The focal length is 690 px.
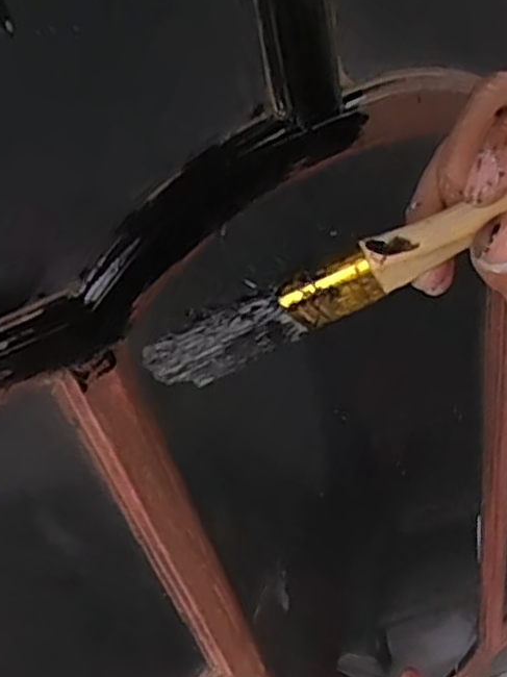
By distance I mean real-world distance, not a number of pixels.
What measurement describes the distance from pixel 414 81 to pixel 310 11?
65 mm

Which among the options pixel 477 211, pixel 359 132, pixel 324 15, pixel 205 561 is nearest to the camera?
pixel 477 211

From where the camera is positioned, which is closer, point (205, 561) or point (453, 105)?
point (453, 105)

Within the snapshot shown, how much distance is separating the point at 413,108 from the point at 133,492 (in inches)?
9.10

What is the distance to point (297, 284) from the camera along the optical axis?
191 millimetres

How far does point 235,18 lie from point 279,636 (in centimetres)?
135.5

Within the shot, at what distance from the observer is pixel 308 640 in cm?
144.5

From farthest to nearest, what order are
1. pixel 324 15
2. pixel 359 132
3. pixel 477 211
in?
1. pixel 359 132
2. pixel 324 15
3. pixel 477 211

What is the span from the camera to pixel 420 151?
334 millimetres

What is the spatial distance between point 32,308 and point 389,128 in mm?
177

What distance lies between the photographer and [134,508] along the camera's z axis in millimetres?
361

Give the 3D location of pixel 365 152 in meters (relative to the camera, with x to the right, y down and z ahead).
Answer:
(0.055, -0.089, 0.332)

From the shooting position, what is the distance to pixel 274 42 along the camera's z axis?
11.33 inches

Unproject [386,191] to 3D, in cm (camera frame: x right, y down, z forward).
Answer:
(6.9, -7.5, 35.0)

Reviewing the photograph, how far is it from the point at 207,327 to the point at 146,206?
0.374 feet

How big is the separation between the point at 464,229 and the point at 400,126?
0.507ft

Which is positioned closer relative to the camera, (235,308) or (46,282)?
(235,308)

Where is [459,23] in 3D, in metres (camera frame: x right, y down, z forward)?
(0.133, -0.201, 0.442)

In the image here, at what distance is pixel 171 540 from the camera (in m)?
0.383

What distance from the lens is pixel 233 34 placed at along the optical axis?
283mm

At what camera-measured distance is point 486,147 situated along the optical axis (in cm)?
17.9

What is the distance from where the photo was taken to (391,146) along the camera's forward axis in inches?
13.01
